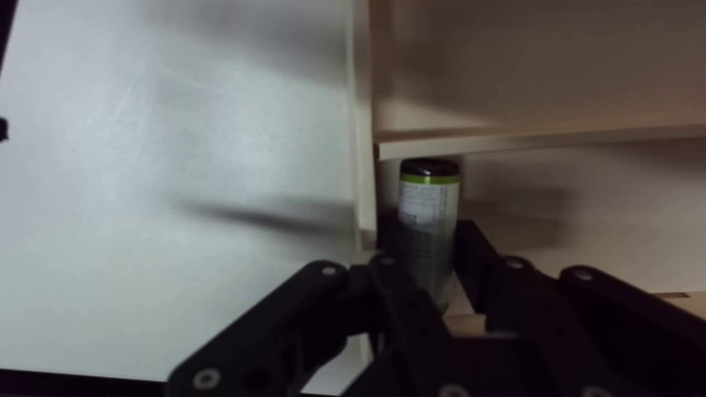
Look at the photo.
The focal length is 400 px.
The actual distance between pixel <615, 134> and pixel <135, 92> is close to 19.8 centimeters.
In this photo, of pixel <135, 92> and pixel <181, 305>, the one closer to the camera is pixel <135, 92>.
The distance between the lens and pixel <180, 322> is 18.2 centimeters.
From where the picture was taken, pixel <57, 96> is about 15.2 centimeters away.
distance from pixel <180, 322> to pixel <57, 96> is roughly 10.4 centimeters
